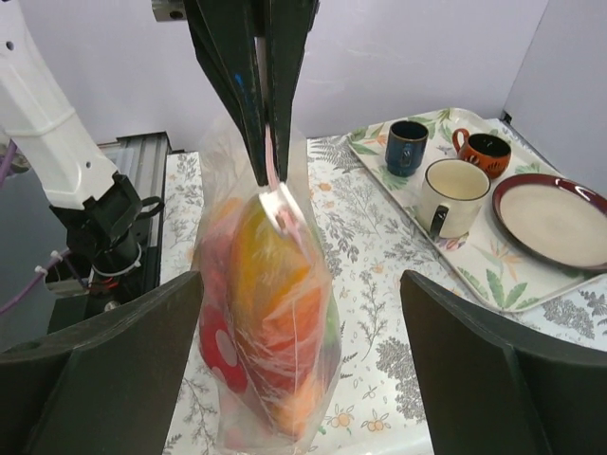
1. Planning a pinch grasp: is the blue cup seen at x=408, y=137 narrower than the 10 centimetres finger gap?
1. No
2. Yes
2. Yes
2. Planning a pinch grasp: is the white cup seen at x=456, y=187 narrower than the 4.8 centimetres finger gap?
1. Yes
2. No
2. No
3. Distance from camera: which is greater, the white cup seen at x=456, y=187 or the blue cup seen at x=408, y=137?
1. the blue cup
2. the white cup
1. the blue cup
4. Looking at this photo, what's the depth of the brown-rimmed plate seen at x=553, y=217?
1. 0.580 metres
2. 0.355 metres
1. 0.580 metres
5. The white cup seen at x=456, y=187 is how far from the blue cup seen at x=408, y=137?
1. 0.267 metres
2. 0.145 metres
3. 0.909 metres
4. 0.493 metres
2. 0.145 metres
